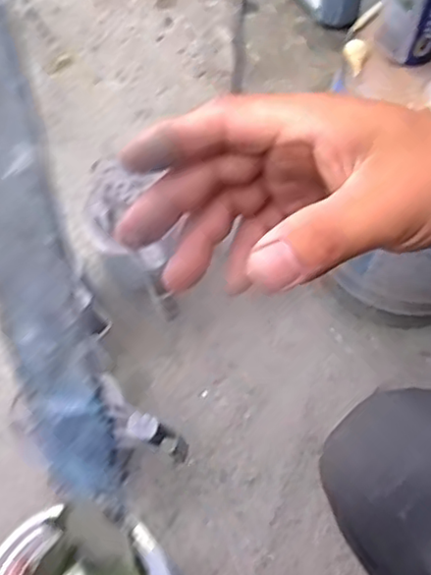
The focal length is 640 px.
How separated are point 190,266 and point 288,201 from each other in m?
0.052

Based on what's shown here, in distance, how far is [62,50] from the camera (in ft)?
3.558

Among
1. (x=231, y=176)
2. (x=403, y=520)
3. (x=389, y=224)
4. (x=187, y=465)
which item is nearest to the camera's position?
(x=389, y=224)

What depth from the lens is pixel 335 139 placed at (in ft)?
0.752

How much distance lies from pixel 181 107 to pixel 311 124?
863mm

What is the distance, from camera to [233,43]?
3.505 ft

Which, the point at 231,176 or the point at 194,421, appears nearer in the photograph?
the point at 231,176

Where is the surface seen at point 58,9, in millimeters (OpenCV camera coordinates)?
(-272, -486, 1114)

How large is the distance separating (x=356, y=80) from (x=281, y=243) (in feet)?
1.435

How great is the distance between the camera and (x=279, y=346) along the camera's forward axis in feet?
2.839

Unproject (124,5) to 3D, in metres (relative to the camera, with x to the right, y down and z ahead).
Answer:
(-0.159, -0.498, 1.116)

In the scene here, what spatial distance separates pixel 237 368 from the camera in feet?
2.821

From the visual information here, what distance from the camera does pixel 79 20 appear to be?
3.633 ft

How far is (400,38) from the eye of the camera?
1.884 feet

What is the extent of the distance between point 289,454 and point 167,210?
0.613 metres

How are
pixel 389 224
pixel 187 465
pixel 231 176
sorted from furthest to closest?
pixel 187 465 → pixel 231 176 → pixel 389 224

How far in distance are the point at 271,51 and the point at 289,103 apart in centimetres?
90.1

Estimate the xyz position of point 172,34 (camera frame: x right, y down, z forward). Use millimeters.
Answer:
(-73, -439, 1094)

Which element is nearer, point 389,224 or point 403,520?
point 389,224

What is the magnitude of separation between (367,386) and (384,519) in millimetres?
339

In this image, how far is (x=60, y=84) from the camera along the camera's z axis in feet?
3.371

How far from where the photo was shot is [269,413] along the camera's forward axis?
83.9 cm
